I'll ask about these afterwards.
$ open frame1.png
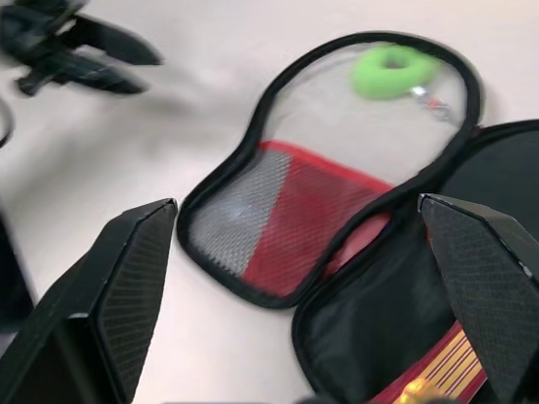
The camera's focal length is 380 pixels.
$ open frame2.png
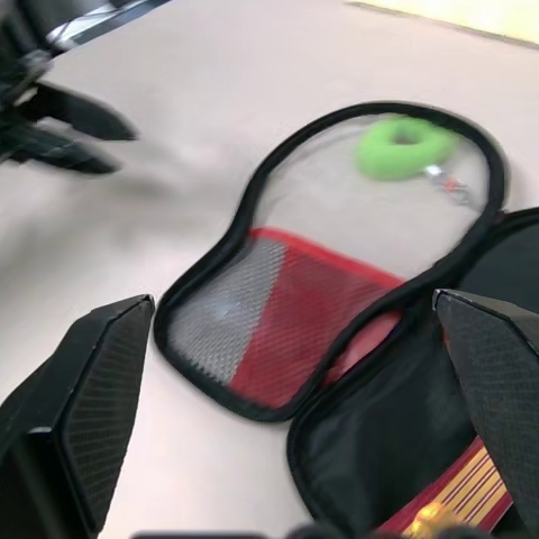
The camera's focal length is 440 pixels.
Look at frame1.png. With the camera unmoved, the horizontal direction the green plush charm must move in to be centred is left.
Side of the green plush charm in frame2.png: right.
